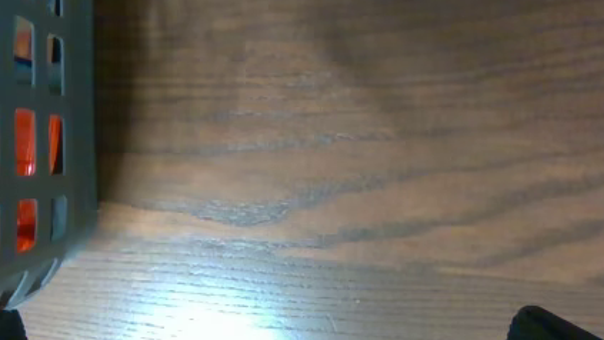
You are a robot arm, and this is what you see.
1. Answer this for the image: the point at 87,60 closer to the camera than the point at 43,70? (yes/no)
No.
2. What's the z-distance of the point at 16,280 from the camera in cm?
17.0 cm.
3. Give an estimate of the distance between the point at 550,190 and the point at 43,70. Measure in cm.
22.9 cm.
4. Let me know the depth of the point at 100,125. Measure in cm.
24.8 cm.
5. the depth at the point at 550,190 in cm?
21.8 cm.
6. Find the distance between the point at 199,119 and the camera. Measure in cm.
24.0 cm.
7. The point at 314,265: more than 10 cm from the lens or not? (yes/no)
Yes.
